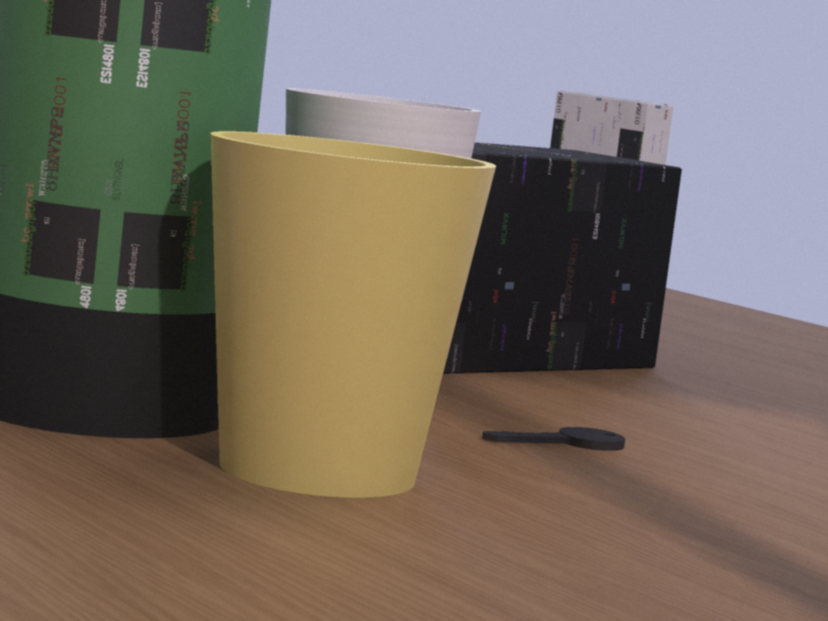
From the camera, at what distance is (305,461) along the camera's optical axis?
555 mm

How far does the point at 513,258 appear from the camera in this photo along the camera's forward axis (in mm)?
806

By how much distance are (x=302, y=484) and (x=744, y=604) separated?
136 mm

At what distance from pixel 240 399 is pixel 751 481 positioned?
19.0cm

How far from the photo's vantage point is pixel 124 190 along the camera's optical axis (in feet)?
1.94

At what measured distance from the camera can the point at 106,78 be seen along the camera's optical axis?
0.58 m

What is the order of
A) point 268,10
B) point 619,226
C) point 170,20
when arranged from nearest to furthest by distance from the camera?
1. point 170,20
2. point 268,10
3. point 619,226

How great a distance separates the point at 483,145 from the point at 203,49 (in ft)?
0.89

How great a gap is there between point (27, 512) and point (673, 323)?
0.60 m

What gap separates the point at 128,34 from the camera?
58.4 cm

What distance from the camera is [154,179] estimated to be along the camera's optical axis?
0.59 m

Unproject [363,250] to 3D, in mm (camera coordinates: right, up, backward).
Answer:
(-14, 17, -539)

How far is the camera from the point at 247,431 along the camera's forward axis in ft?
1.84

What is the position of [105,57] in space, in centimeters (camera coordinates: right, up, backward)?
(-9.4, 7.7, -58.4)

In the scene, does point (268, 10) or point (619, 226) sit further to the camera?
point (619, 226)

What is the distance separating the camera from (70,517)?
0.50 metres

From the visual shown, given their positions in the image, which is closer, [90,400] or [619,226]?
[90,400]
